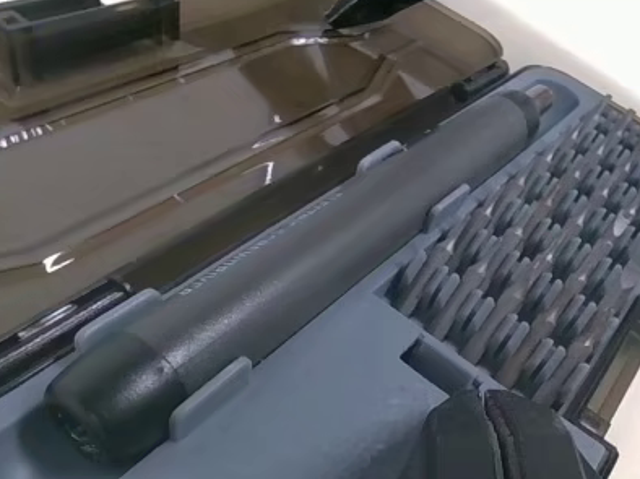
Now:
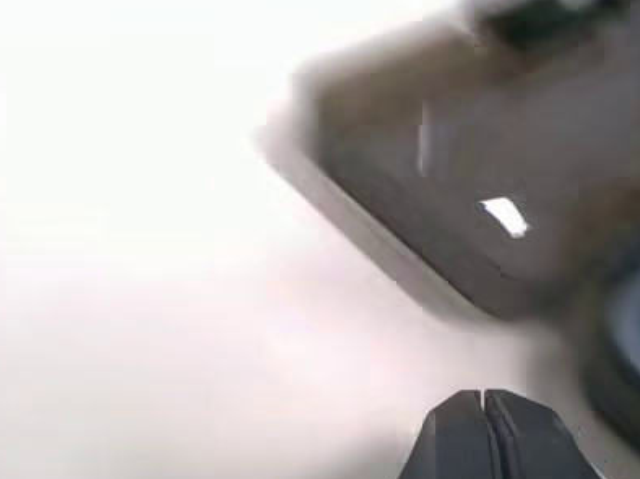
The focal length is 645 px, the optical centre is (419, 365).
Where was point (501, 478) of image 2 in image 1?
on the gripper
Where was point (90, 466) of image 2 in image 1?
out of view
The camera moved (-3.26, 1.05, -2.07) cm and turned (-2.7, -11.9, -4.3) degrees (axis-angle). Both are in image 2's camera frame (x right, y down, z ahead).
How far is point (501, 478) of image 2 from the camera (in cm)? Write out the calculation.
Match in image 1: it moves with the camera, so can't triangulate
Depth ≈ 7.0 cm
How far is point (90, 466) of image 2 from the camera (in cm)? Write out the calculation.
Match in image 1: out of view, so can't triangulate
Depth ≈ 10.1 cm
